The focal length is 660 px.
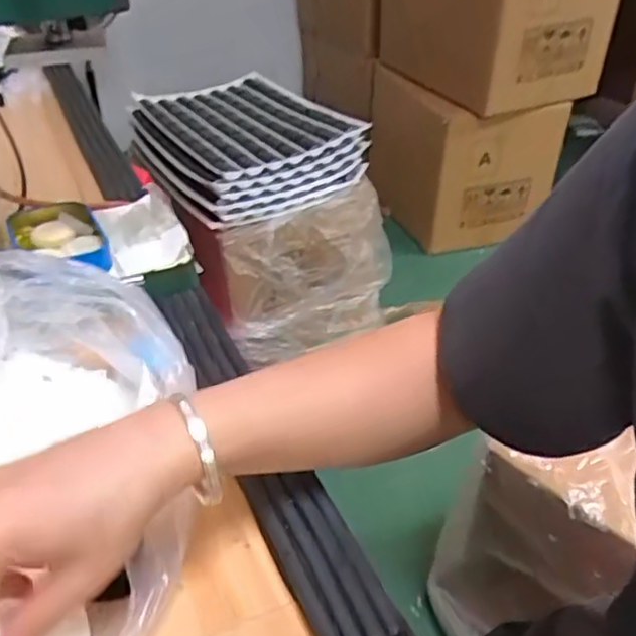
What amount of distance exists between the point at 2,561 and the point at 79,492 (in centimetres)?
3.8

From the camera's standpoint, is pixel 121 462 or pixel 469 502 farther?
pixel 469 502

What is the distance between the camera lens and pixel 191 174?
1.19m

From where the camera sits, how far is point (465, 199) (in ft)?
6.80

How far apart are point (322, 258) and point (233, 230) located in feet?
0.69

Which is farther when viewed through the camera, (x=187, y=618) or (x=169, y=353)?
(x=169, y=353)

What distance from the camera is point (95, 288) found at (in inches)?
17.01

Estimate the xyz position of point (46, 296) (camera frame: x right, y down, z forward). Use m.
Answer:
(-0.181, -0.014, 0.436)

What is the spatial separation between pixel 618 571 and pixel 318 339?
0.86 m

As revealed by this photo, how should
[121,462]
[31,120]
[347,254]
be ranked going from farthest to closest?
[347,254], [31,120], [121,462]

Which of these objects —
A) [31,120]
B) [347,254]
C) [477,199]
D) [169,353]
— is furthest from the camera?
[477,199]

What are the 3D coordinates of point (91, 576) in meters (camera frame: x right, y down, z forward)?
(-0.099, 0.112, 0.279)

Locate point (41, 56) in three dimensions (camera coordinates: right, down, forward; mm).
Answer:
(-188, -177, 449)

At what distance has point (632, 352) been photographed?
0.25m

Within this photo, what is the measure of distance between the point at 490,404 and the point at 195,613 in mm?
188

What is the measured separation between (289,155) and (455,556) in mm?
786

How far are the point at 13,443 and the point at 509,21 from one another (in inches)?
72.06

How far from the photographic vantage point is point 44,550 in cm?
26.3

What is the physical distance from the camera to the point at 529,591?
860 millimetres

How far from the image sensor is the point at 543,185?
86.97 inches

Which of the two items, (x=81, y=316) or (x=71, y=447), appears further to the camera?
(x=81, y=316)

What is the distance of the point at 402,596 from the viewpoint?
3.785 ft

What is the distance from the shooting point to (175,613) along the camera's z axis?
1.110ft
